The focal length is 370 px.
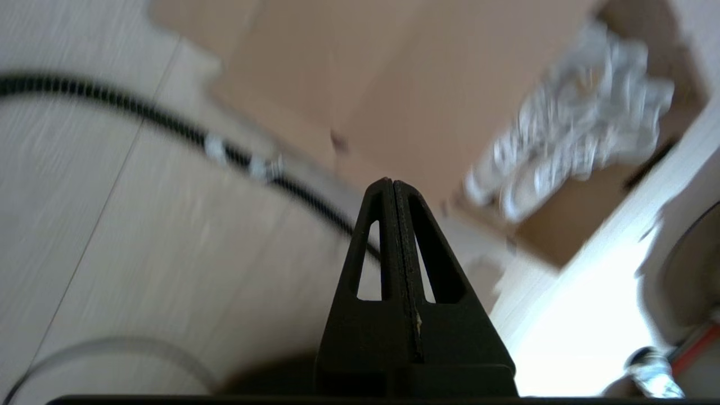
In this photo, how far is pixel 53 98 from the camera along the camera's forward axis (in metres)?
0.392

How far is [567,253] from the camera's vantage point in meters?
0.600

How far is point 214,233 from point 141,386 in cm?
31.3

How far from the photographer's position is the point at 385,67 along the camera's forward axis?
42.7 cm

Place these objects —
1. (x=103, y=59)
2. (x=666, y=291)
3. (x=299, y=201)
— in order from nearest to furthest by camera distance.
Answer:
1. (x=103, y=59)
2. (x=299, y=201)
3. (x=666, y=291)

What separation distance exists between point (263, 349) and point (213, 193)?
0.317 m

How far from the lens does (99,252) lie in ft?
1.586

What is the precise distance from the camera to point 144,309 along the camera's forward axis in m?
0.543

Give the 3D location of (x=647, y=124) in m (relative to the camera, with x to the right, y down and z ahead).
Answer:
(0.428, -0.120, 0.539)

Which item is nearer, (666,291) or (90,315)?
(90,315)

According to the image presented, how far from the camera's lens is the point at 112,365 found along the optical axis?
0.568 metres

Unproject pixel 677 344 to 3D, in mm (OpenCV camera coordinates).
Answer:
(1103, 488, 1252)

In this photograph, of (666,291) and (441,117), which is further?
(666,291)

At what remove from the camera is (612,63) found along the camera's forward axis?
18.90 inches

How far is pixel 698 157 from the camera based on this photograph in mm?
803

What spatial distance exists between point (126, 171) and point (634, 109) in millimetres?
709

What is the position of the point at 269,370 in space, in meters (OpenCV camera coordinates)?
(-0.172, 0.311, 0.682)

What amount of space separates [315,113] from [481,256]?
463mm

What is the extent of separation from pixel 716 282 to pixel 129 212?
1584mm

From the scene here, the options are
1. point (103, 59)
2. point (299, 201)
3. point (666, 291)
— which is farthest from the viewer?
point (666, 291)

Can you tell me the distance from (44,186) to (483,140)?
52.6cm

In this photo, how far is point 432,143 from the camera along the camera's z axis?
44.3 centimetres
